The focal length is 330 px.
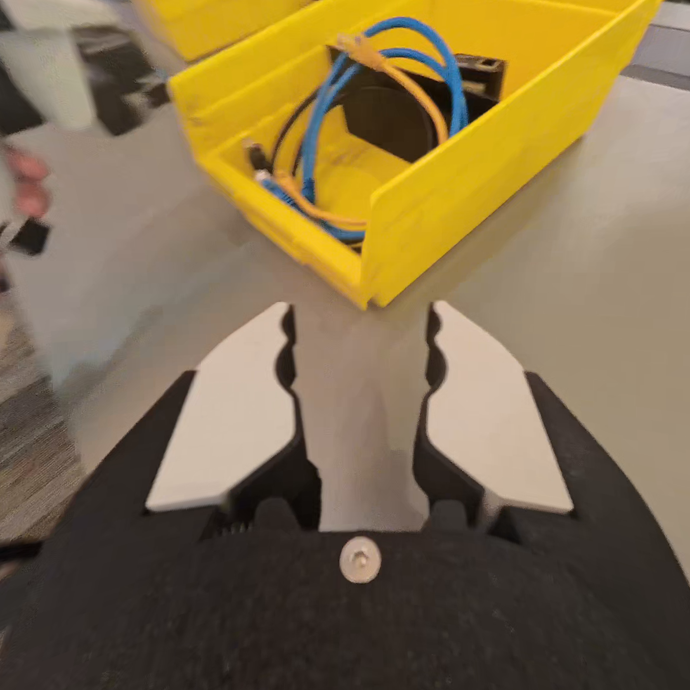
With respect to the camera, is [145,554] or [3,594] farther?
[3,594]

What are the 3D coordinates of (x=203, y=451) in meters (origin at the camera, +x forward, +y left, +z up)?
(0.072, 0.029, -0.022)

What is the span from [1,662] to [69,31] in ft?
0.845

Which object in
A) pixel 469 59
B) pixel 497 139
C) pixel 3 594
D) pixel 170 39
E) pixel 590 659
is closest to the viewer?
pixel 590 659

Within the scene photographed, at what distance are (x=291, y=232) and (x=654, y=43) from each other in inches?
18.20

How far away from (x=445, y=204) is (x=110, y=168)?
0.410 metres

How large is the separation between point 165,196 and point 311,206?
0.643ft

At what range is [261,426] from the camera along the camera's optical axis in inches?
3.02

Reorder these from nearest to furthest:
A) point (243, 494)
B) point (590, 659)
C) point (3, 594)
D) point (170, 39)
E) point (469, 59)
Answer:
point (590, 659), point (243, 494), point (469, 59), point (170, 39), point (3, 594)

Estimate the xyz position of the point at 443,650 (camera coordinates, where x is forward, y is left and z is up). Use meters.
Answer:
(0.042, -0.012, -0.038)

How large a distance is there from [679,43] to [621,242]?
1.018 feet

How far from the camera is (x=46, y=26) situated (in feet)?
0.541

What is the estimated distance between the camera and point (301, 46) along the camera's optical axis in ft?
0.884

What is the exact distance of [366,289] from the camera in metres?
0.194

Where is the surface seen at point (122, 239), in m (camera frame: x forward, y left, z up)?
(0.328, 0.212, 0.103)

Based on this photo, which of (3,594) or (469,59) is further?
(3,594)

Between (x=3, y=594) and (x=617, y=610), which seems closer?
(x=617, y=610)

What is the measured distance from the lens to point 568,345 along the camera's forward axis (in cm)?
19.8

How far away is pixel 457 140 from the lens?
0.150m

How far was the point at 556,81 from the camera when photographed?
17.5 centimetres

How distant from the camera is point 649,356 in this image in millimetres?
186

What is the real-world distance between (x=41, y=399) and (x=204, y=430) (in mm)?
1404

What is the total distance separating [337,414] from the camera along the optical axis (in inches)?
8.17
